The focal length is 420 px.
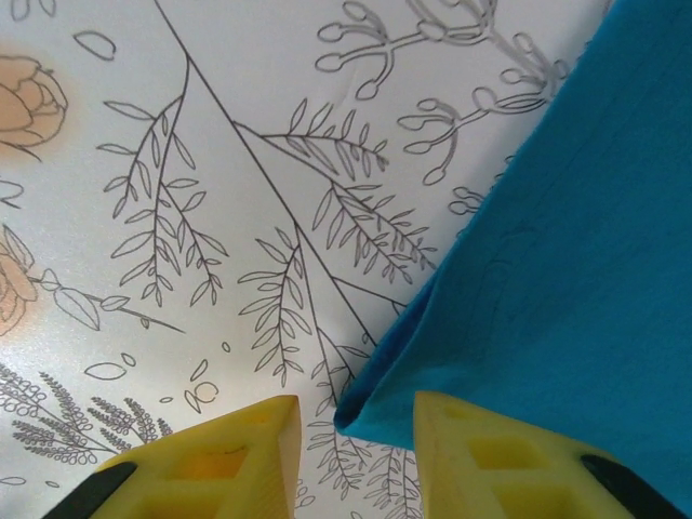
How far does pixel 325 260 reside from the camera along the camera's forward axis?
0.097 metres

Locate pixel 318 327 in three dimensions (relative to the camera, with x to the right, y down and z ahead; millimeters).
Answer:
(-8, 16, 103)

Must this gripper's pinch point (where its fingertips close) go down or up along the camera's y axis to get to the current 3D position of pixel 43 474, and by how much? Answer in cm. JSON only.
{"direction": "down", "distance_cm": 2.0}

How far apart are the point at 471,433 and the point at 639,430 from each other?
0.094 m

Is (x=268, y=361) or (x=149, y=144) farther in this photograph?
(x=268, y=361)

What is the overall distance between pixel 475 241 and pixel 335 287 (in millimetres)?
35

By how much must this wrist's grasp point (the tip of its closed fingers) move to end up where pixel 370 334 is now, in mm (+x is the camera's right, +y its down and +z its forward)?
(3, -16, 12)

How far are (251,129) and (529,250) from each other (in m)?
0.071

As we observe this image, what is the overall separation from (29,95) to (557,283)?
0.122m

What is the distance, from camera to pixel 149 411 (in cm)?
10.4

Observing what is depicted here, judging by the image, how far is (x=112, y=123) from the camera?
81 millimetres

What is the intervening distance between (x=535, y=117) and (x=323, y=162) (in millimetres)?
49

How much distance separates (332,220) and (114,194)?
0.046 metres

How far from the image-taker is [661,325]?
0.117 metres

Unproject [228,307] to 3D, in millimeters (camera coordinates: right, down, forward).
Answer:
(-28, 11, 98)

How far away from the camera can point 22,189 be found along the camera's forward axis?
0.271 ft

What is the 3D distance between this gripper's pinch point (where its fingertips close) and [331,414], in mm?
21

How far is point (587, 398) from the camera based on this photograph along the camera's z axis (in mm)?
122

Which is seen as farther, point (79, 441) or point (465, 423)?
point (79, 441)

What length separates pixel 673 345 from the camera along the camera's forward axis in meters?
0.120

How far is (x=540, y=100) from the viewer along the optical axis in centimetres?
9.2

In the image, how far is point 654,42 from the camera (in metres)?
0.090

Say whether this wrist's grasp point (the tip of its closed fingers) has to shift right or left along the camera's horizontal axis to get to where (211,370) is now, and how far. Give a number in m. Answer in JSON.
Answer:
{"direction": "left", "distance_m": 0.036}

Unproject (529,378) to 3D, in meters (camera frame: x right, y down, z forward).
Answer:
(0.050, 0.033, 0.116)
